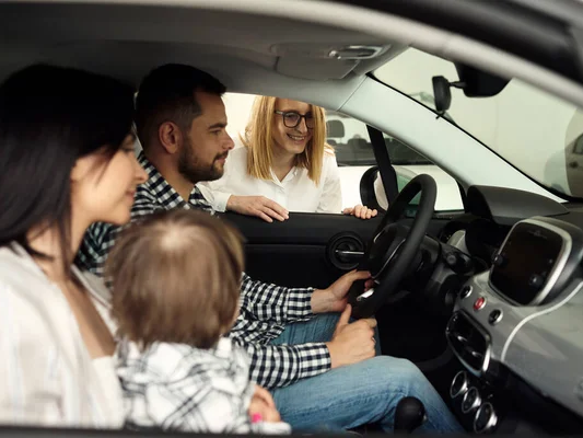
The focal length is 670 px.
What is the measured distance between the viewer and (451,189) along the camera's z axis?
2.43m

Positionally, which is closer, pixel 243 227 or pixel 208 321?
pixel 208 321

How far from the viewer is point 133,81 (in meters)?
1.90

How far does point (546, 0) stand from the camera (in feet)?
2.59

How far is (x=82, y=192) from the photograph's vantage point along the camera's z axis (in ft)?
3.71

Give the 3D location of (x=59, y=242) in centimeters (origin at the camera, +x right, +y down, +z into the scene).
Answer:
(-39, 4, 113)

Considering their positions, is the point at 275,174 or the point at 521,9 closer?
the point at 521,9

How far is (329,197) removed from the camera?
9.55 ft

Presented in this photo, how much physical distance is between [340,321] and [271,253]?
1.93 ft

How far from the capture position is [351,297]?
6.60 feet

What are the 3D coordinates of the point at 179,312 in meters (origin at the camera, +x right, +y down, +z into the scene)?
(-0.19, 0.16, 1.13)

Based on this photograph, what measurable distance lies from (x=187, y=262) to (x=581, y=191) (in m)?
1.71

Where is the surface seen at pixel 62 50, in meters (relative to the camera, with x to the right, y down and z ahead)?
(-0.56, -0.41, 1.64)

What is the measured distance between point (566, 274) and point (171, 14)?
1.02 meters

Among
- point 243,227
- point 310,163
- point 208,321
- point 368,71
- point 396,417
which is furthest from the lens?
point 310,163

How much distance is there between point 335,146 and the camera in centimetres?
356

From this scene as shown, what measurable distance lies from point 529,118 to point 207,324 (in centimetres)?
369

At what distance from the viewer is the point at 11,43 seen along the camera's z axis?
1552 millimetres

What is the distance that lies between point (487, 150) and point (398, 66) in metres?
0.40

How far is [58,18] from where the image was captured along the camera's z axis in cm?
145

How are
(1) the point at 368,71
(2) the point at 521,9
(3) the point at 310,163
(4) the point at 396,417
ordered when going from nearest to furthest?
(2) the point at 521,9, (4) the point at 396,417, (1) the point at 368,71, (3) the point at 310,163

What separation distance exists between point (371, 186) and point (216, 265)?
60.4 inches
